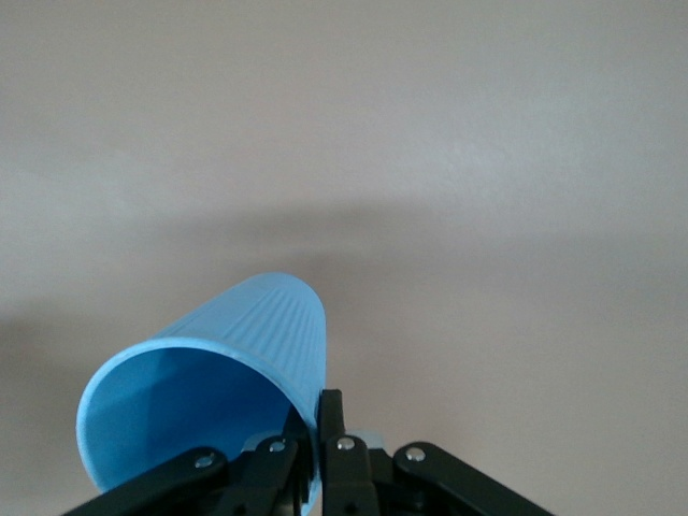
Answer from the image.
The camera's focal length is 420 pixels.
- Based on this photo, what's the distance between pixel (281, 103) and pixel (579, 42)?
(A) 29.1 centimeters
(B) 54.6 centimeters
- A
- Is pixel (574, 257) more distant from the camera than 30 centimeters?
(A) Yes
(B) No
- A
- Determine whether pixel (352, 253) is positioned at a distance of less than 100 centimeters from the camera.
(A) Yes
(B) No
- A
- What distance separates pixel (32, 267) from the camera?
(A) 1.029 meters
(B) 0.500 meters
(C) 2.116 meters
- B
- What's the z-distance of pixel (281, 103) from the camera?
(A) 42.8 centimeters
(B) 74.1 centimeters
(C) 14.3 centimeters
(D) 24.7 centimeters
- A
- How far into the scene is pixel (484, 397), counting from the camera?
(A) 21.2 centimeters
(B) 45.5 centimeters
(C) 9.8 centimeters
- B
